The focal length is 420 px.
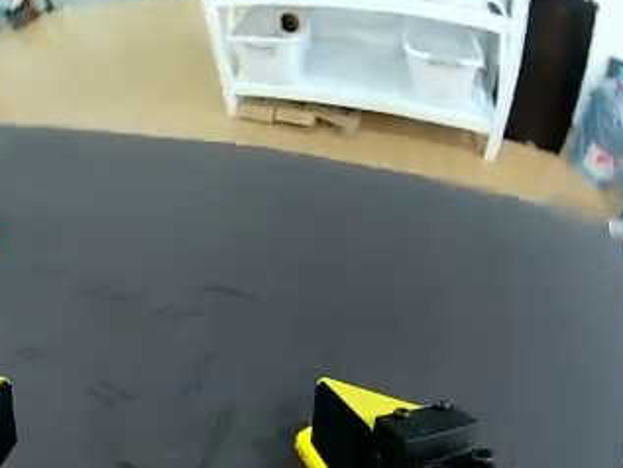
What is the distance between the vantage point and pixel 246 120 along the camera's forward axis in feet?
5.669

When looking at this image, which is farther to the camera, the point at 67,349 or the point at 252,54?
the point at 252,54

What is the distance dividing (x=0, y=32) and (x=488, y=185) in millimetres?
4378

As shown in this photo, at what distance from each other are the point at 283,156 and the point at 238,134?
1.288 meters

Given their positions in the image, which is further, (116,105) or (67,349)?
(116,105)

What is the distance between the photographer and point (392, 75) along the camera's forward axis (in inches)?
63.15

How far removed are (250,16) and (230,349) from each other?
63.37 inches

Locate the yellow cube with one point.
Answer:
(307, 457)

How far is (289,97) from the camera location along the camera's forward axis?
5.197 ft

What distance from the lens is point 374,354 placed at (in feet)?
1.001

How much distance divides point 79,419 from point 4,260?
0.213m

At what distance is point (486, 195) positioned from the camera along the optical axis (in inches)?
16.27

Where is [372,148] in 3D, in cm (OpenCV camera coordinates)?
(24.9, -32.6, 159.7)

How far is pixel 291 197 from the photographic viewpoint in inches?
15.99

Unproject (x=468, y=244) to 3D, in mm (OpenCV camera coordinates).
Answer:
(150, 9, 372)

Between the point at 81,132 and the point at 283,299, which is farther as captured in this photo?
the point at 81,132

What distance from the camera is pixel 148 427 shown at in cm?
25.8

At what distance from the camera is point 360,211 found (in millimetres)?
396
